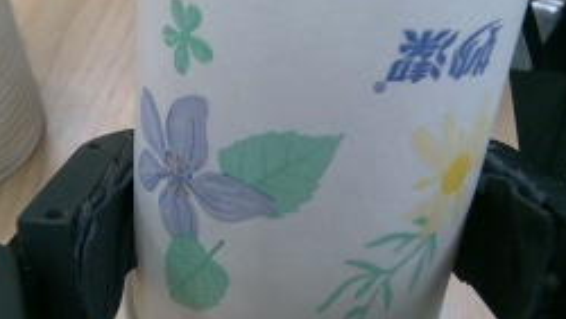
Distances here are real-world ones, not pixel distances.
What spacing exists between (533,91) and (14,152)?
0.973 ft

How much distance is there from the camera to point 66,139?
0.209 metres

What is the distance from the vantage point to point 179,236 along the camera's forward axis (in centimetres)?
7.5

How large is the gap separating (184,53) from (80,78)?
18.5 centimetres

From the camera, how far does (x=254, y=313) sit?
0.249 ft

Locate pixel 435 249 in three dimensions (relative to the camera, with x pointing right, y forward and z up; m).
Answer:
(0.023, 0.078, -0.014)

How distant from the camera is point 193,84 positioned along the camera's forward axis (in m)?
0.063

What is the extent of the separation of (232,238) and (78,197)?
25mm

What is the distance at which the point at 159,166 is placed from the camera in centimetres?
7.3

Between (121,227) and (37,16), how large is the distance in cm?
19.7

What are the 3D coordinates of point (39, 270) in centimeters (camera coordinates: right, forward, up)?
(-3.6, 6.9, -1.6)

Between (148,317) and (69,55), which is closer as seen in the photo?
(148,317)

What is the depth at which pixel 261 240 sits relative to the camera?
70 mm

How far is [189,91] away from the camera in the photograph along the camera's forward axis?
64 millimetres

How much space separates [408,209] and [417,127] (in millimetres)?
13

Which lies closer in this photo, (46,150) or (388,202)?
(388,202)

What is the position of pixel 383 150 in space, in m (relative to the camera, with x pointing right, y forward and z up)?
(0.013, 0.064, 0.001)

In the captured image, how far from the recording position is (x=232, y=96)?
0.203 ft

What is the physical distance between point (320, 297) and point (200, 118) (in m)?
0.032

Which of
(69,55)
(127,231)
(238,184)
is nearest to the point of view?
(238,184)

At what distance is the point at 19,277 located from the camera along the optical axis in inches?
2.55

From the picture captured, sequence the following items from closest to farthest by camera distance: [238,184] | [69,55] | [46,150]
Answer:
[238,184]
[46,150]
[69,55]

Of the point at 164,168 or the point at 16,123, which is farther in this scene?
the point at 16,123
